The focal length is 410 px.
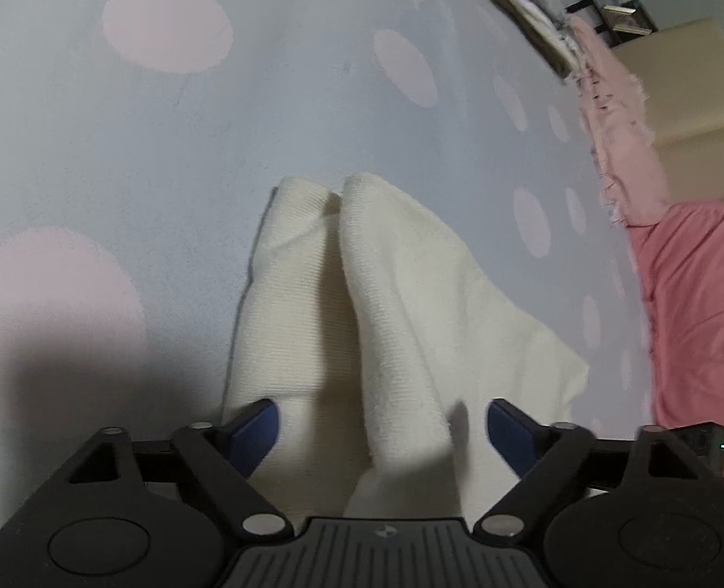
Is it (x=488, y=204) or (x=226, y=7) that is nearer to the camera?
(x=226, y=7)

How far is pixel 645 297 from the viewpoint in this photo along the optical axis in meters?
0.695

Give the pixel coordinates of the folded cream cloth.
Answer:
[398, 294]

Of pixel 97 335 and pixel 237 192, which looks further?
pixel 237 192

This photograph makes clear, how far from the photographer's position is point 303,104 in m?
0.197

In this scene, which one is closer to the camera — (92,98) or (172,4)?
(92,98)

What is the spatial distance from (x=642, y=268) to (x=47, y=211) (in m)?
0.885

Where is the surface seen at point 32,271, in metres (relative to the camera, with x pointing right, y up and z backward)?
(-0.109, 0.010, -0.104)

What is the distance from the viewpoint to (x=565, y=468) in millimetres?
73

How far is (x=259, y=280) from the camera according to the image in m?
0.156

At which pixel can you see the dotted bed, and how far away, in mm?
[164, 126], 145 mm

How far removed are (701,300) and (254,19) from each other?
862mm

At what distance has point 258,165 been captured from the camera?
0.173 metres

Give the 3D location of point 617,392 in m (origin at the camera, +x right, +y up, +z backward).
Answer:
(0.344, -0.129, -0.470)

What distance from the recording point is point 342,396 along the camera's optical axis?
0.489ft

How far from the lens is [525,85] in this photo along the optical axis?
17.72 inches

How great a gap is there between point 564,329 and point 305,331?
0.989 ft

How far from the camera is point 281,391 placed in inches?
5.68

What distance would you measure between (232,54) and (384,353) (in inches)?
6.36
